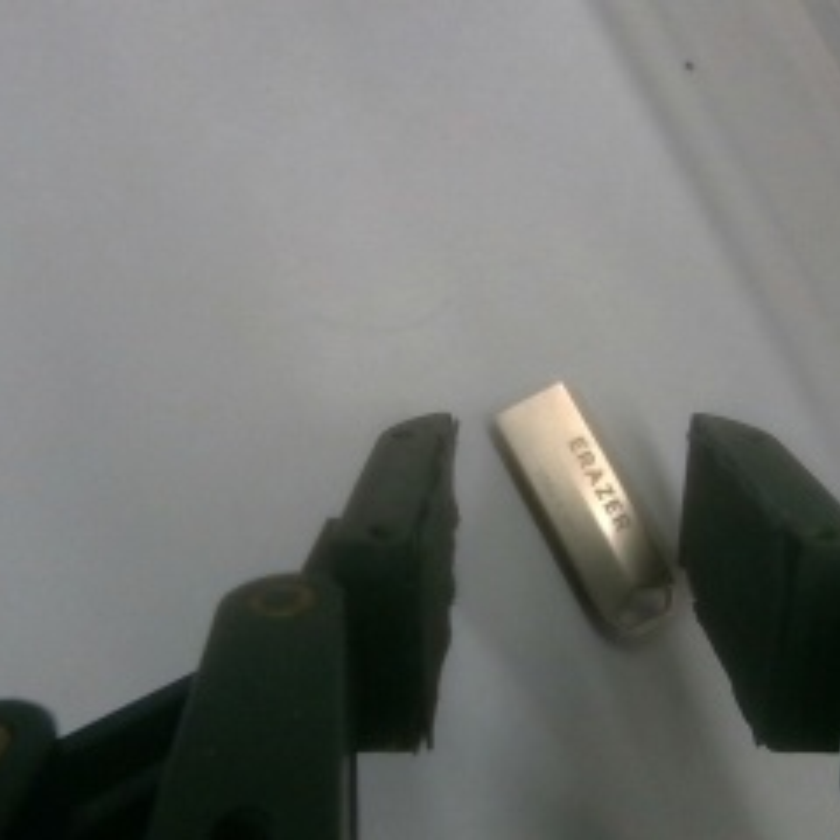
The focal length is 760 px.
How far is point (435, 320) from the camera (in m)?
0.121
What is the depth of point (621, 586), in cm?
11.1
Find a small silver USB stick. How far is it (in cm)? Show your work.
Location: (586, 512)
Edge pixels: (520, 399), (653, 629)
Apparent size = √((653 - 520)² + (629 - 399)²) = 266 px
Physical size ≈ 3.9 cm
Depth = focal length · physical size / apparent size = 760 · 3.9 / 266 = 11.1 cm
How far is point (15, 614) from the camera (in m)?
0.112
